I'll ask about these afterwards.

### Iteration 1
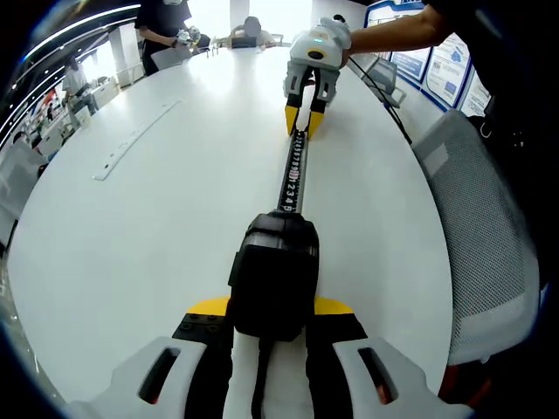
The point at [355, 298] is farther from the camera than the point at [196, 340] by 3.7 inches.
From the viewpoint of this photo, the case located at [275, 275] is 3.1 inches away.
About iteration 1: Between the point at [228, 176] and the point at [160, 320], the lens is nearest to the point at [160, 320].

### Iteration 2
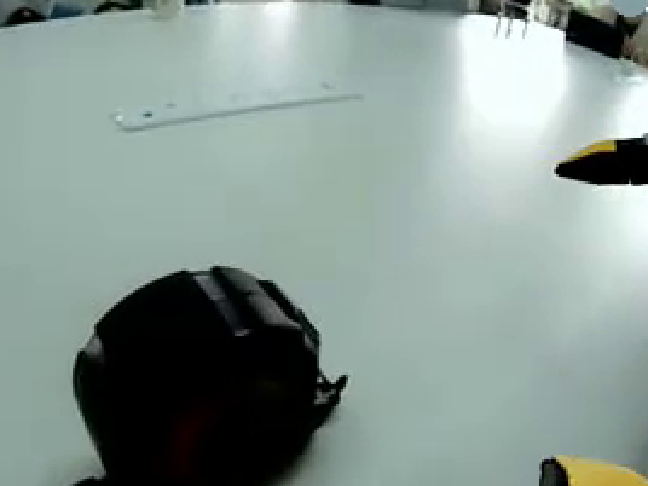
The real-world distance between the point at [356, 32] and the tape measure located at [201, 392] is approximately 37.1 inches.
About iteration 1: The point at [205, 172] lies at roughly 9.0 inches from the camera.
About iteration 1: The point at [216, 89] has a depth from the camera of 16.3 inches.
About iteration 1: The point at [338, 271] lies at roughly 6.7 inches from the camera.
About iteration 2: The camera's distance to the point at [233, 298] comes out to 6.2 inches.
